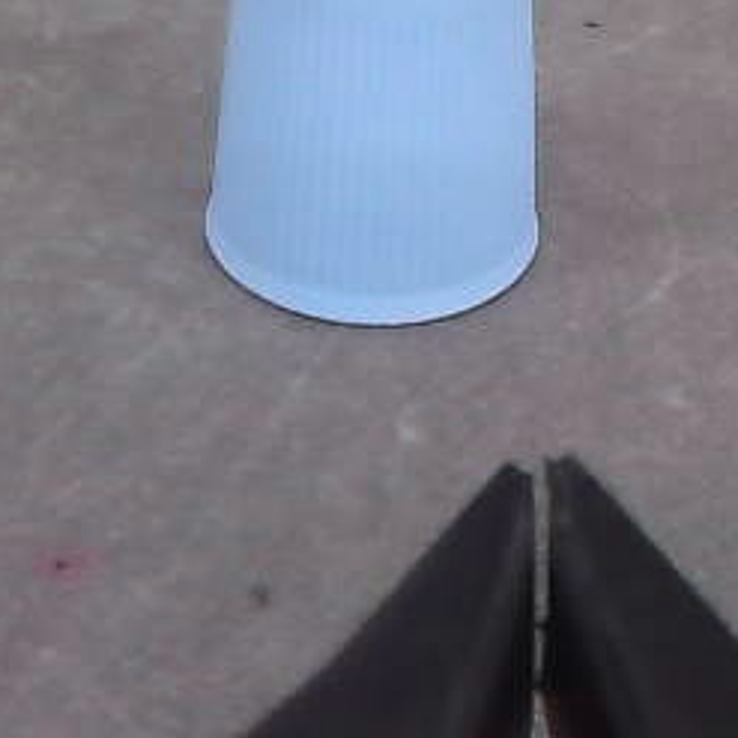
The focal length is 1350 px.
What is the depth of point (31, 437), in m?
0.273
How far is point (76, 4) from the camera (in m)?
0.426
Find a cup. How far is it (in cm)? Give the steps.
Position in the image: (374, 150)
Edges: (228, 46), (530, 46)
Apparent size = 530 - 228 = 302 px
Real size ~ 6.7 cm
Distance = focal length * real size / apparent size = 1350 * 6.7 / 302 = 30.0 cm
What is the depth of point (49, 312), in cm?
30.5
